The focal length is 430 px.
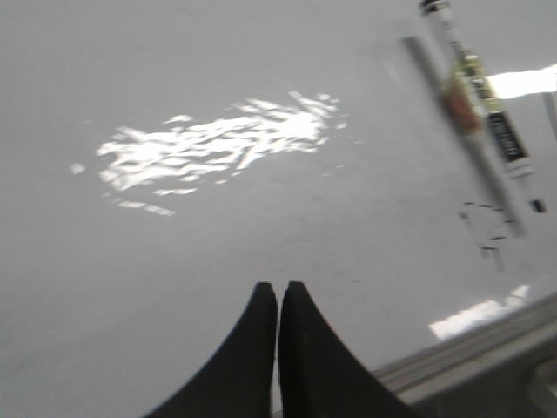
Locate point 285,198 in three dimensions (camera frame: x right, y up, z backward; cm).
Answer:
(0.3, -0.4, -21.2)

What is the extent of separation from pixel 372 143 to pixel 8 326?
18.8cm

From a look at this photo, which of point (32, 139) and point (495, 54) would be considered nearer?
point (32, 139)

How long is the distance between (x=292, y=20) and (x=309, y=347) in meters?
0.21

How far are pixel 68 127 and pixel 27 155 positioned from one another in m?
0.02

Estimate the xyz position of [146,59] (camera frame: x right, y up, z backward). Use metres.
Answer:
(-0.066, 0.065, -0.214)

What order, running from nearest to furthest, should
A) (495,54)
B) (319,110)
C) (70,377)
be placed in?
(70,377) → (319,110) → (495,54)

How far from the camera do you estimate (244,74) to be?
0.748 feet

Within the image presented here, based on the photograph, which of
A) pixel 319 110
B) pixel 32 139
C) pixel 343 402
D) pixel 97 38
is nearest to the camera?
pixel 343 402

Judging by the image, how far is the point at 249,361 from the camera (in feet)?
0.25

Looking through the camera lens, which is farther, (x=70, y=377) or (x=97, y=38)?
(x=97, y=38)

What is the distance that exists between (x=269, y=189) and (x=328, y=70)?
0.271 feet

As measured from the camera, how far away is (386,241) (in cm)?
22.1

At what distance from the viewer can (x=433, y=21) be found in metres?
0.27

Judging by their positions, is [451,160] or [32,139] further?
[451,160]

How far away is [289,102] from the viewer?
0.23 metres

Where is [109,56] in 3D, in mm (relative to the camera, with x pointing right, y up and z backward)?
(-82, 65, -208)

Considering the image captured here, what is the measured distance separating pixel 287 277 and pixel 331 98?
103mm

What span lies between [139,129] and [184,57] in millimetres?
47

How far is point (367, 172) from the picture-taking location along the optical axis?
231 millimetres

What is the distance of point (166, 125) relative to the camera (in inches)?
8.12

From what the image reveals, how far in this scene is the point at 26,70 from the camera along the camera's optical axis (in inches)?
7.66

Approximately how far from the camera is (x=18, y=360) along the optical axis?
0.529 feet
